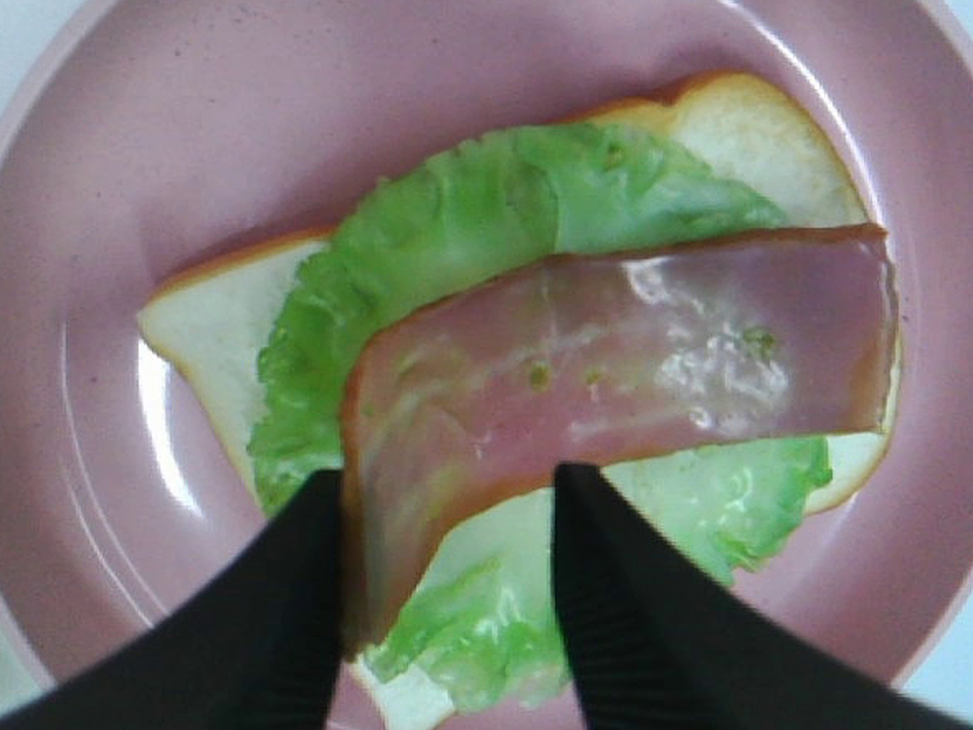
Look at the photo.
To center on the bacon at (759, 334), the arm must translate right.
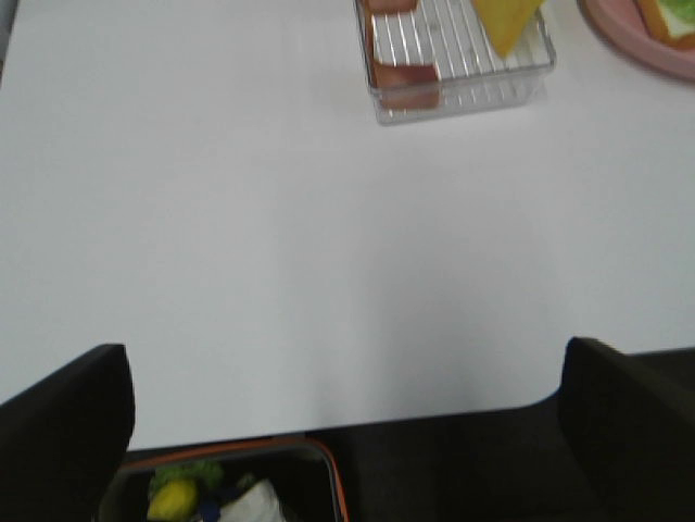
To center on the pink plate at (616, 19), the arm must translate right.
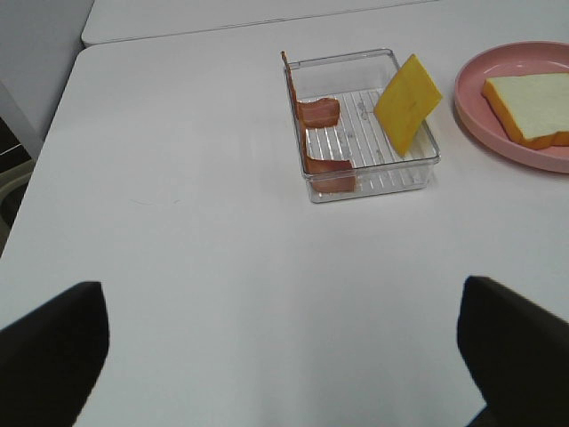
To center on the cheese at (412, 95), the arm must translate right.
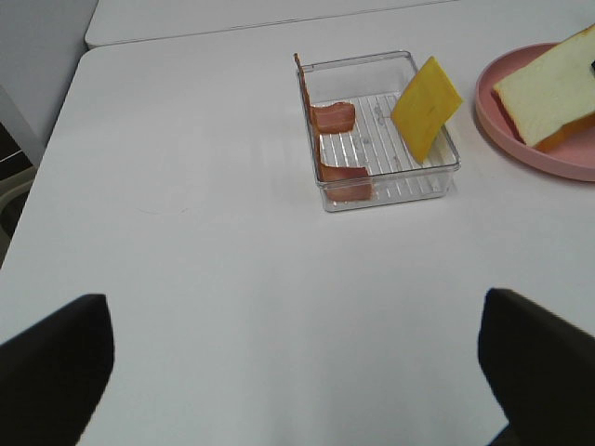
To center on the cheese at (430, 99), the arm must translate right.
